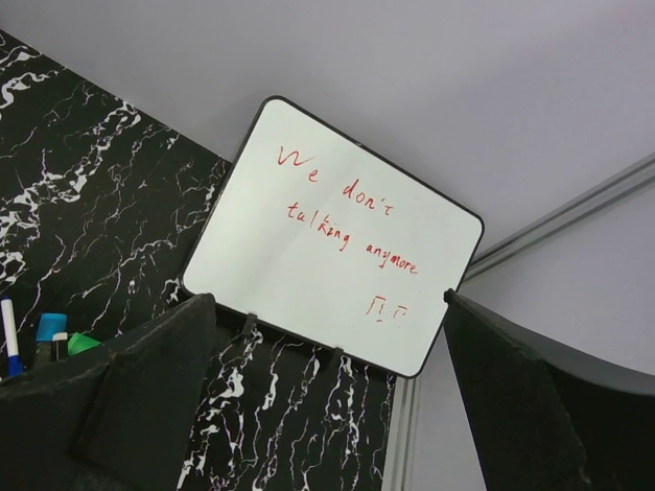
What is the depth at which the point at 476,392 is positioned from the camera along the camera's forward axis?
116 millimetres

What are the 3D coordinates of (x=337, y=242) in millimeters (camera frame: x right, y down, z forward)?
(16, -4, 611)

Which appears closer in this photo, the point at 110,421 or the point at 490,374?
the point at 110,421

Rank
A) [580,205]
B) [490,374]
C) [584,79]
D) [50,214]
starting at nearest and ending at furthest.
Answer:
[490,374] → [584,79] → [50,214] → [580,205]

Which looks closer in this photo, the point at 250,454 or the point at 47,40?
the point at 250,454

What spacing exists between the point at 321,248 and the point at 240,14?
1.068 feet

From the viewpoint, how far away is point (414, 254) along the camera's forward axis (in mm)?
654

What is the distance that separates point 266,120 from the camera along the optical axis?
0.559 m

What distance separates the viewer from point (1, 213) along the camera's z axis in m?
0.514

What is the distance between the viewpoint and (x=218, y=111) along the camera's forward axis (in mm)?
650

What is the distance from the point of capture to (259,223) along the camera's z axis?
1.873 ft

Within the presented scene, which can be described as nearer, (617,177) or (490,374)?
(490,374)

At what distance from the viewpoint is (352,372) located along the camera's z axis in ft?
2.153

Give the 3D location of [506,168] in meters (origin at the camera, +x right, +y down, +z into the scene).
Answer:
(0.265, -0.114, 0.602)

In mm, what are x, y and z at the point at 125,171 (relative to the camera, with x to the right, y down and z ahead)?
(-307, -112, 624)

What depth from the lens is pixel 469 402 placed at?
0.122m

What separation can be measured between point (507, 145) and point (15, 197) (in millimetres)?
666

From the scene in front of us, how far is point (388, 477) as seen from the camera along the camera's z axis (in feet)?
1.979

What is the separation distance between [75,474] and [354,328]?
1.894 ft

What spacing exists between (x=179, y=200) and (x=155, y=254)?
0.105 m

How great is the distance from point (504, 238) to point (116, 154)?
2.145 ft

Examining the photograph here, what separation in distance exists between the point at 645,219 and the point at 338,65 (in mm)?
444

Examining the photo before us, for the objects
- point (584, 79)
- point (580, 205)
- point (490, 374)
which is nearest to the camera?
point (490, 374)
